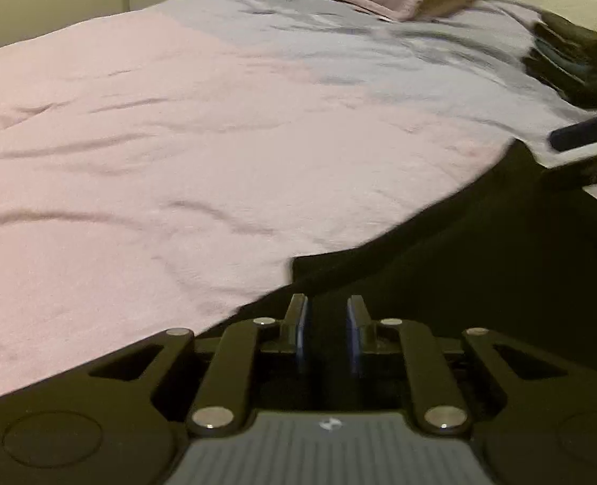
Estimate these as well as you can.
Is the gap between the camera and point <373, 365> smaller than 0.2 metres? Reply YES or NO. YES.
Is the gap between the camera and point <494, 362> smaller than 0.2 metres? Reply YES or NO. YES.
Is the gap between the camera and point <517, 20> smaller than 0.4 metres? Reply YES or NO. NO.
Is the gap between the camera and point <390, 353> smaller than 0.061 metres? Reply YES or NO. NO.
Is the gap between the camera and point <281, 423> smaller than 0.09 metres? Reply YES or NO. YES.
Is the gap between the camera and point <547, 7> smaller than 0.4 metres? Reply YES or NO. NO.
